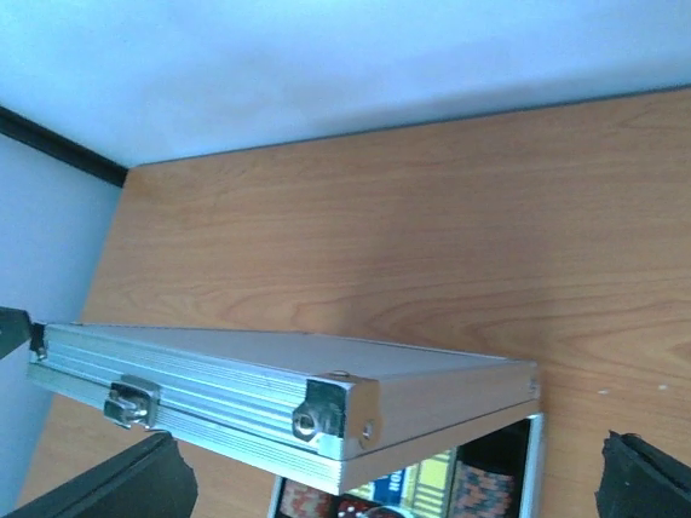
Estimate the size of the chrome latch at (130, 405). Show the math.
Actual span: about 1.8 cm
Edge pixels: (127, 427), (135, 378)
Span in the image = sqrt((135 - 127)^2 + (427 - 378)^2) = 50 px
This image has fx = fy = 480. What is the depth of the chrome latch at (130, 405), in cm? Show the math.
Distance = focal length * actual span / span in the image = 480 * 1.8 / 50 = 17.3 cm
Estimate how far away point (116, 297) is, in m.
0.658
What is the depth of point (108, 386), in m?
0.194
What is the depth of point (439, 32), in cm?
35.0
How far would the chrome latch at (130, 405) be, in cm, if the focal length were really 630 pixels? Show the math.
Distance = focal length * actual span / span in the image = 630 * 1.8 / 50 = 22.7 cm
